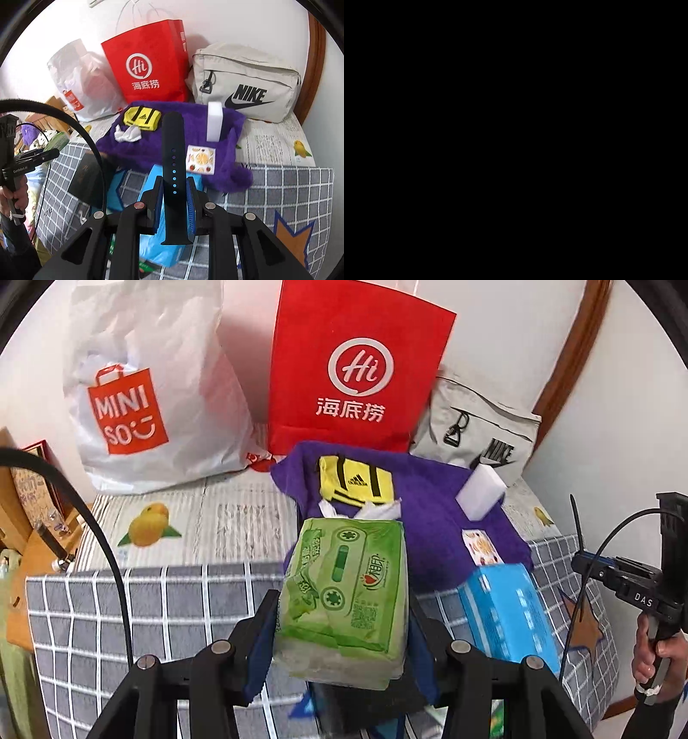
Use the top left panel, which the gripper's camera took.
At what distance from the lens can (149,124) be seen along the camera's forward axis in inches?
13.77

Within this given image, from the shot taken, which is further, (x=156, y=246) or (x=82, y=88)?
(x=82, y=88)

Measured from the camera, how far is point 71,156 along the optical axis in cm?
35.7

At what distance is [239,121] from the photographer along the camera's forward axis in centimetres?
28.2

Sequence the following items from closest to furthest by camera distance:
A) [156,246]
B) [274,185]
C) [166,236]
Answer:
1. [166,236]
2. [156,246]
3. [274,185]

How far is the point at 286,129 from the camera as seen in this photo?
294mm

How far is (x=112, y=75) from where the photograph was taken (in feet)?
1.428

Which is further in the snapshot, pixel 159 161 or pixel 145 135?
pixel 145 135

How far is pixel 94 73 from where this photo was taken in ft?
1.136

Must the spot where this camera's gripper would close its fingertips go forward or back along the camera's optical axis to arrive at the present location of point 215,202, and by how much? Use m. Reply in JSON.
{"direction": "forward", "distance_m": 0.094}

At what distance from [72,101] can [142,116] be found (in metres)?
0.289

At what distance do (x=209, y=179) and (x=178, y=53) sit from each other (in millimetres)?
314

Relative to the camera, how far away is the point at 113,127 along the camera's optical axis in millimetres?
353

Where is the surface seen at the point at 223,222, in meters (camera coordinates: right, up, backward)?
(0.027, -0.043, -0.062)

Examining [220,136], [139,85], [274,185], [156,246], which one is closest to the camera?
[156,246]

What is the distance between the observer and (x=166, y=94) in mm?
380

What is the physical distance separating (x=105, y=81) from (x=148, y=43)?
0.227 meters

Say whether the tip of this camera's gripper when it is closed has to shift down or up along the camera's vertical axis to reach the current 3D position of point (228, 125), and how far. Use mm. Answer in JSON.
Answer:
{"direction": "up", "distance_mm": 87}

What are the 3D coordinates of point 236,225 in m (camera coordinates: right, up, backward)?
(0.038, -0.048, -0.064)

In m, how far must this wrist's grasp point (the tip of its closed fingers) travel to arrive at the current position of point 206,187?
0.136

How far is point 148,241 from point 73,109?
53.0 cm

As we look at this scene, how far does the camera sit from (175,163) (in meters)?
0.121

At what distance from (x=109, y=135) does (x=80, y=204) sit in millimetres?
212

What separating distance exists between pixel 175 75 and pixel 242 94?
18.4cm

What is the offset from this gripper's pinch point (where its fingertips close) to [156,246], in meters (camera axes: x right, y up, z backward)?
(-0.026, -0.102, -0.015)

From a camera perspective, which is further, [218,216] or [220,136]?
[220,136]

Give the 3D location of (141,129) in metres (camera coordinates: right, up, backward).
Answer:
(-0.092, 0.046, -0.358)
